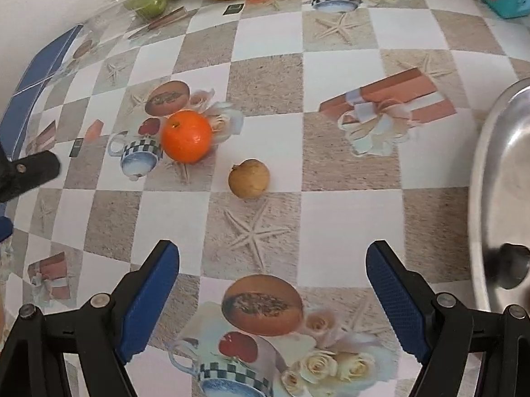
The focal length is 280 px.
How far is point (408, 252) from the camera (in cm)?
14.8
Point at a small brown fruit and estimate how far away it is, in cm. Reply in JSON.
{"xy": [250, 176], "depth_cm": 17.1}
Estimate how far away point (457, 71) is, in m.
0.180
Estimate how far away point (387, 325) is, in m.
0.135
